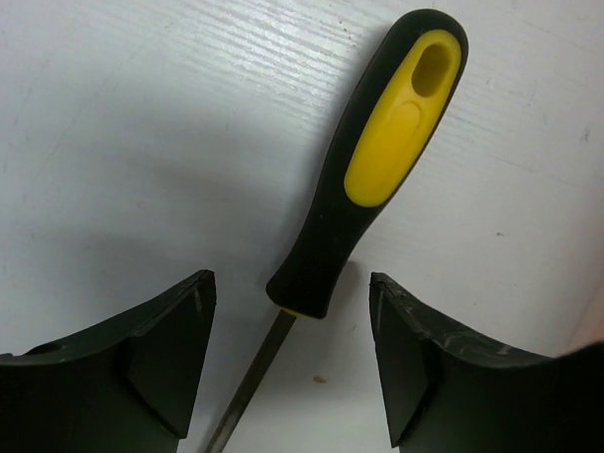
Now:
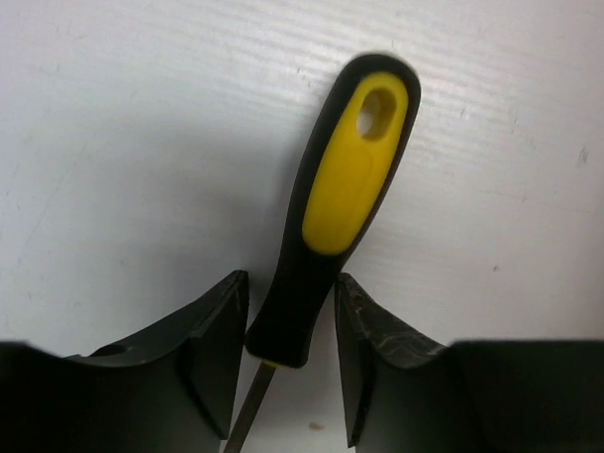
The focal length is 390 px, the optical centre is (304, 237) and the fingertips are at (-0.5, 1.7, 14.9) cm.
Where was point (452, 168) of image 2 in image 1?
[471, 134]
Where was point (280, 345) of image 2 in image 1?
[303, 295]
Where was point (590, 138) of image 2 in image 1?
[594, 118]
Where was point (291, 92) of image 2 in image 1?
[331, 43]
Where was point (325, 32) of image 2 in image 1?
out of view
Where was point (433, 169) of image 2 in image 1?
[455, 135]
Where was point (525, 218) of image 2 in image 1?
[529, 188]
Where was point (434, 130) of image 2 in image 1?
[460, 97]
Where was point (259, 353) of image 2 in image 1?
[280, 302]
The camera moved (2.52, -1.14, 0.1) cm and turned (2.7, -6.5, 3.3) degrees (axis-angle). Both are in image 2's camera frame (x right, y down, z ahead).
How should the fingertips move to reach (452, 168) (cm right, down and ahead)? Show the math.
Same point in image 1: (471, 134)
Lens distortion: small
Without the rotation = (471, 134) rotated by (-2.7, 6.5, -3.3) degrees = (518, 137)
Shift in x = 518 − 452 = 66 px
Pixels from centre = 518 − 304 = 214 px
Depth = (focal length × move right − pixels from centre × move ahead) / shift = (390 × 2.52 − 214 × 0.1) / 66 = (982.8 − 21.4) / 66 = 961.4 / 66 = 14.6 cm
Right of the camera = (x − centre x) × depth / focal length = (452 − 304) × 14.6 / 390 = 5.5 cm
Down from the camera = (y − centre y) × depth / focal length = (168 − 237) × 14.6 / 390 = -2.6 cm
From the fingertips = (right, down, depth) − fingertips = (5.5, -2.6, 14.6) − (-0.5, 1.7, 14.9) = (6.0, -4.3, -0.3) cm
Between the fingers? no
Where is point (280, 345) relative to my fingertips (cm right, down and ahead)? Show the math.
Same point in image 1: (303, 295)
Lens distortion: small
Without the rotation = (303, 295) rotated by (-2.7, 6.5, -3.3) degrees = (352, 313)
Shift in x = 352 − 280 = 72 px
Pixels from centre = 352 − 304 = 48 px
Depth = (focal length × move right − pixels from centre × move ahead) / shift = (390 × 2.52 − 48 × 0.1) / 72 = (982.8 − 4.8) / 72 = 978 / 72 = 13.6 cm
Right of the camera = (x − centre x) × depth / focal length = (280 − 304) × 13.6 / 390 = -0.8 cm
Down from the camera = (y − centre y) × depth / focal length = (345 − 237) × 13.6 / 390 = 3.8 cm
From the fingertips = (right, down, depth) − fingertips = (-0.8, 3.8, 13.6) − (-0.5, 1.7, 14.9) = (-0.3, 2.1, -1.3) cm
Between the fingers? yes
